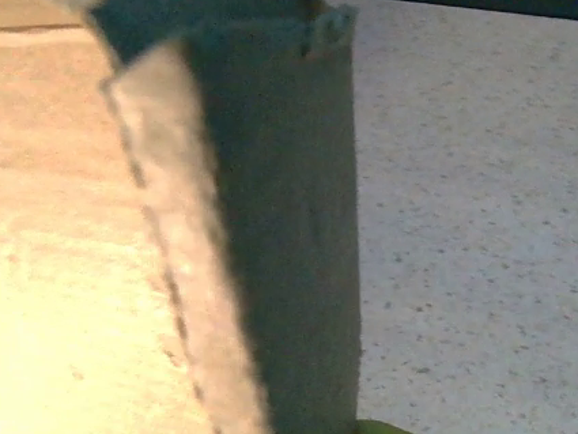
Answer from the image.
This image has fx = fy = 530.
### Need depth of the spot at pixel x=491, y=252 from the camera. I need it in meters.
0.336 m

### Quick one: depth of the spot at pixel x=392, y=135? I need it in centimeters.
39.0 cm

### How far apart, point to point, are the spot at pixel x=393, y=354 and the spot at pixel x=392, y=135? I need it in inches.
6.3 in

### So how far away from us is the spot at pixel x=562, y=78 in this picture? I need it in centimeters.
37.6 cm

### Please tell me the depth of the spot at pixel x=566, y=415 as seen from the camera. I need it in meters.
0.285 m

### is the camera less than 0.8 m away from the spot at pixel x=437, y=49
yes

